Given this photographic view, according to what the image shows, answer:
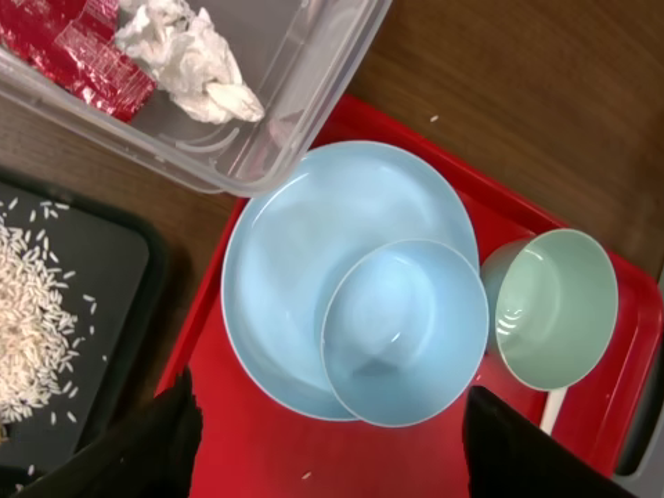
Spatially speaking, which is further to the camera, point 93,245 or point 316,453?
point 316,453

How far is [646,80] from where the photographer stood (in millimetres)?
407

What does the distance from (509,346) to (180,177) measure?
280 mm

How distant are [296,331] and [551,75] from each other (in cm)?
29.2

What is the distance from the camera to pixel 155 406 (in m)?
0.080

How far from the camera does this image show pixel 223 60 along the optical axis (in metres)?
0.235

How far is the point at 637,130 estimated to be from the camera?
1.334ft

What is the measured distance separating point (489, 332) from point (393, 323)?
2.75 inches

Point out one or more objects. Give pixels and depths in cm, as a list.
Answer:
- tub [302,103]: 21.3 cm
- red wrapper [40,33]: 21.6 cm
- white tissue [194,50]: 22.7 cm

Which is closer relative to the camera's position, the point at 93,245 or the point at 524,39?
the point at 93,245

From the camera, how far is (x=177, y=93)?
239 millimetres

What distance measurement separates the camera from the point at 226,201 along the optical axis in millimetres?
281

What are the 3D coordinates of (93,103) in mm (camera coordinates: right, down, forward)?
(-120, -73, 224)

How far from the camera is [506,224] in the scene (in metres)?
0.357

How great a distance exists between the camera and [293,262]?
29.4 centimetres

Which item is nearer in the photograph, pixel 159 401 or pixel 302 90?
pixel 159 401

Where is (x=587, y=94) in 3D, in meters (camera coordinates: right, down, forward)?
(0.219, -0.132, 0.383)

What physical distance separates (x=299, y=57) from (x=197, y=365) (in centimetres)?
20.4
